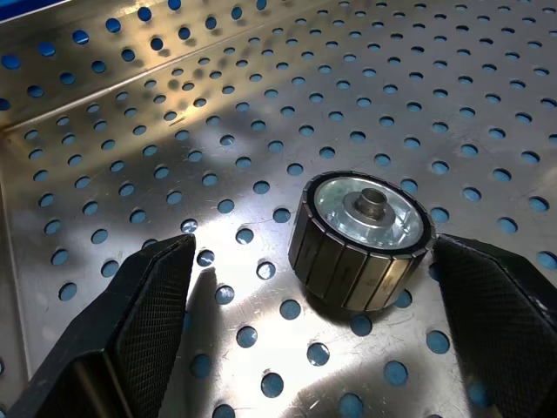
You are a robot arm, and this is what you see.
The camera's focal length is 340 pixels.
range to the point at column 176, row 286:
8.4 cm
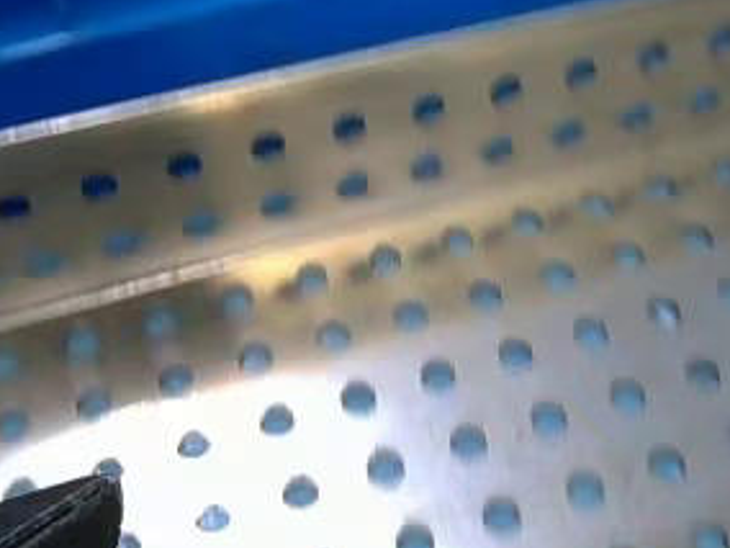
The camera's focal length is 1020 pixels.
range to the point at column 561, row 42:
18.7 cm
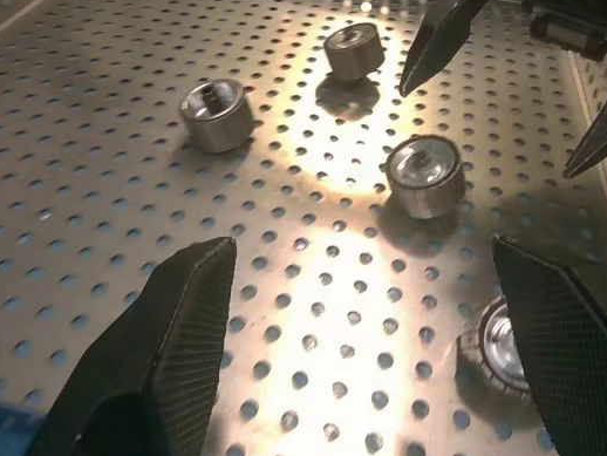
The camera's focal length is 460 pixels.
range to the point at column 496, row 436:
16.3 cm
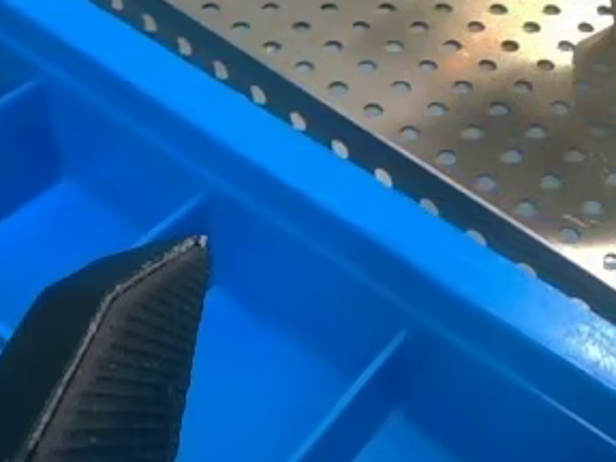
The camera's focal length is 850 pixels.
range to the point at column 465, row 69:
29.1 cm
